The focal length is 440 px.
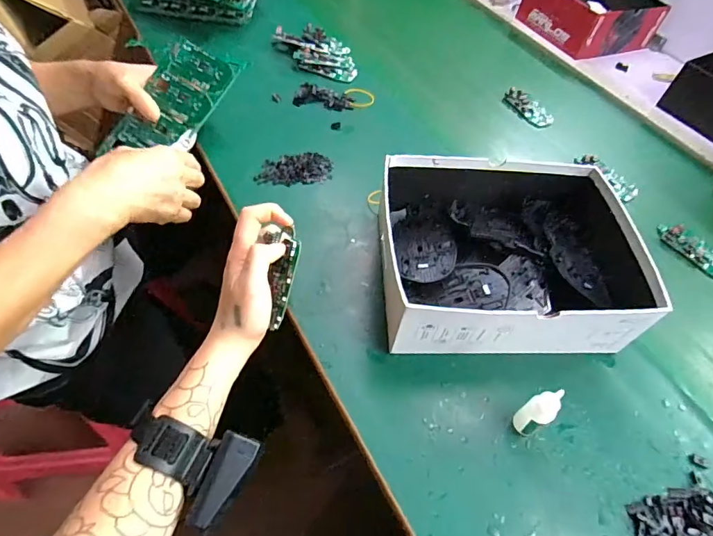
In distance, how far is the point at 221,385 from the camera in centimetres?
38.7

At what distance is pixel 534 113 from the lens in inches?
27.36

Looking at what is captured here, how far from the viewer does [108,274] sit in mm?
638

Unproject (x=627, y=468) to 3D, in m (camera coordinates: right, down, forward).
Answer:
(0.237, 0.174, 0.382)

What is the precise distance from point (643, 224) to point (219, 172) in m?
0.56

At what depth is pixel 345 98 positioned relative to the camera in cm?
66.1

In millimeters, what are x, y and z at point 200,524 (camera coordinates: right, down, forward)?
(-116, 192, 347)

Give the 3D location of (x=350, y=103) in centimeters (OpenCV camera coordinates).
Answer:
(-0.8, -24.8, 65.6)

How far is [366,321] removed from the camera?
1.471ft

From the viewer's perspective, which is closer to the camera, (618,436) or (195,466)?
(195,466)

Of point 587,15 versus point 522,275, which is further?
point 587,15

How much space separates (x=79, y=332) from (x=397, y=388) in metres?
0.43

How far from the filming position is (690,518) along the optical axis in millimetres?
357

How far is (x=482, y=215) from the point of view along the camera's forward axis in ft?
1.65

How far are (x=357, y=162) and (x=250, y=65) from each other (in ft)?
0.87

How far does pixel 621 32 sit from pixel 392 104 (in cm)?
54.5

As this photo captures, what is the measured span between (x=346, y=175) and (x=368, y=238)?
106 millimetres

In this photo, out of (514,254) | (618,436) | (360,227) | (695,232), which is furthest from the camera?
(695,232)

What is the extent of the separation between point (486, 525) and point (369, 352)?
0.551ft

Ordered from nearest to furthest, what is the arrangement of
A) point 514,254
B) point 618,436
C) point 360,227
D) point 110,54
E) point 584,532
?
1. point 584,532
2. point 618,436
3. point 514,254
4. point 360,227
5. point 110,54

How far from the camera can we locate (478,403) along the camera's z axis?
406 millimetres

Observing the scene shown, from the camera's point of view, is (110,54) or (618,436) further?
(110,54)

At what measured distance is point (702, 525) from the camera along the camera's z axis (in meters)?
0.35
